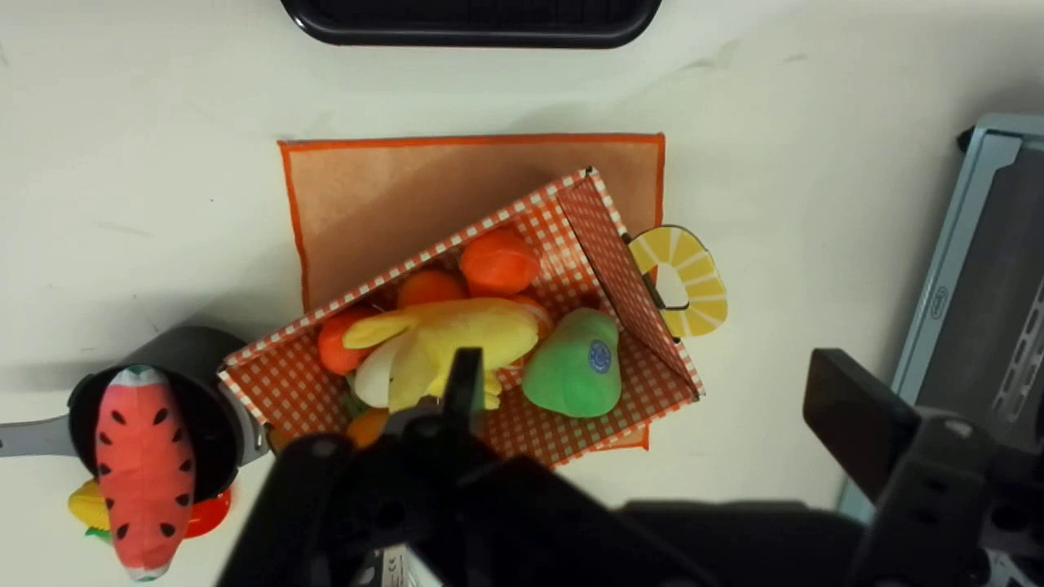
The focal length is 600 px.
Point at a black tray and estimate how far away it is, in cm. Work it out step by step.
Location: (474, 36)
Opposite edges: (297, 24), (648, 24)
Apparent span = 648 - 297 = 351 px
True span ≈ 22.3 cm
Distance = focal length × true span / apparent span = 600 × 22.3 / 351 = 38.1 cm
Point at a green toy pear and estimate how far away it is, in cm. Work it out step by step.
Location: (574, 367)
Opposite edges: (561, 414), (597, 310)
Apparent span = √((597 - 561)² + (414 - 310)²) = 110 px
True span ≈ 7.7 cm
Distance = focal length × true span / apparent span = 600 × 7.7 / 110 = 42.0 cm
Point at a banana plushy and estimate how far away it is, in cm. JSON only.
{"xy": [488, 321], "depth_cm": 38.4}
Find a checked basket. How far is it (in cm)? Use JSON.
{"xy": [622, 277], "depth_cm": 40.3}
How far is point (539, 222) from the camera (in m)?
0.443
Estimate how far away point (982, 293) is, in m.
0.438
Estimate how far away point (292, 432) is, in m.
0.402
